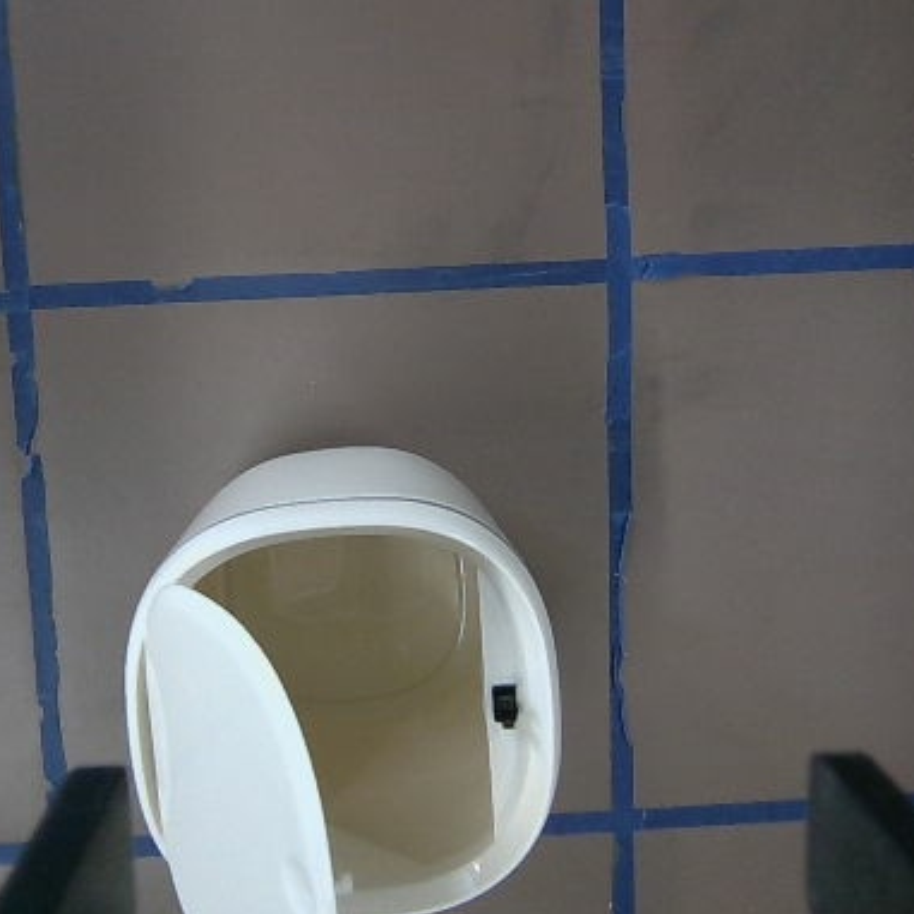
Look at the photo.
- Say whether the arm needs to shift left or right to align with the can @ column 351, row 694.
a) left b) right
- a
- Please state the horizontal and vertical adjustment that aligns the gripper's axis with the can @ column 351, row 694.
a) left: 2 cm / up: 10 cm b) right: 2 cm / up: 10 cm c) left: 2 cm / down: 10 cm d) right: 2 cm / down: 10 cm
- c
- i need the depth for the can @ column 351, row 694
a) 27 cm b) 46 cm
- b
